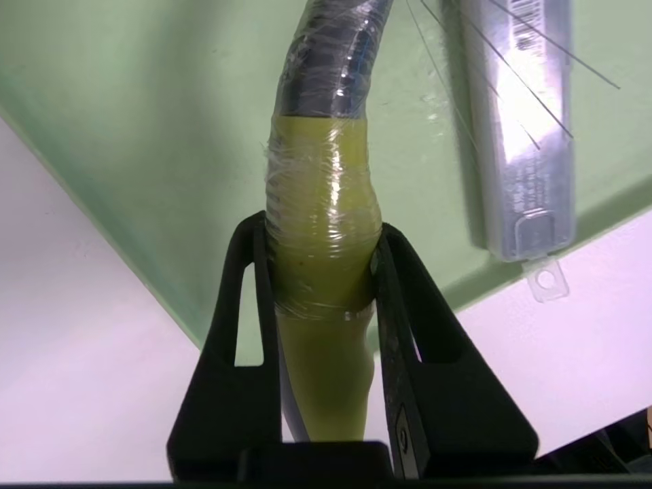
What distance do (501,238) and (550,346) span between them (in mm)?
87

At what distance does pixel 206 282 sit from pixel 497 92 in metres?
0.147

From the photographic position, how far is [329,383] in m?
0.152

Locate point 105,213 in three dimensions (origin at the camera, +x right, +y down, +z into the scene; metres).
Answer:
(-0.097, -0.014, 0.184)

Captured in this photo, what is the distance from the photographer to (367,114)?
0.607 ft

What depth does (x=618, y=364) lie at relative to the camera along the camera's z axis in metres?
0.261

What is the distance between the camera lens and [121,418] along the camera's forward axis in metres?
0.229

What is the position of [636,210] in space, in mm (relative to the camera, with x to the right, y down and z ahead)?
(144, -16, 217)

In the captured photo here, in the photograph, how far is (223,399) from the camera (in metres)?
0.089

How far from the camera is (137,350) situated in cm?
21.4

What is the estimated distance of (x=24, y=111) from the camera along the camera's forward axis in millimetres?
165

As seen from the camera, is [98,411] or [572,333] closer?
[98,411]

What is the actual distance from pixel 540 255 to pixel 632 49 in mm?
92

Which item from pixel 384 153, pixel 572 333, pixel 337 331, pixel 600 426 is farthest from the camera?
pixel 600 426

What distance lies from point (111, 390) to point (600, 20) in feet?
0.922

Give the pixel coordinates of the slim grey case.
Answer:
(521, 129)

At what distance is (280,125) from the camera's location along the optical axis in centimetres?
12.9

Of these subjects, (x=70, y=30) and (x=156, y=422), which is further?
(x=156, y=422)
